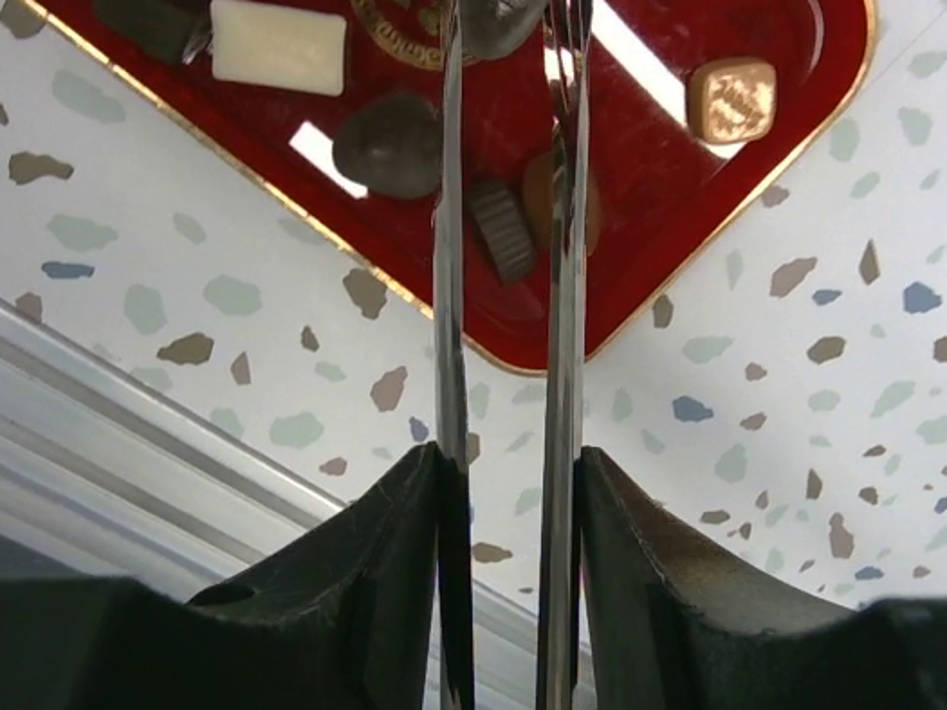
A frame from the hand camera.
**If one person said the cream-white bar is left of the light brown cube at (731, 92) and another said the light brown cube at (731, 92) is left of the cream-white bar, which claim would be right, the first claim or the second claim?
a. the first claim
b. the second claim**
a. the first claim

**If the cream-white bar and the light brown cube at (731, 92) swapped places, would the cream-white bar end up farther right in the picture?
a. yes
b. no**
a. yes

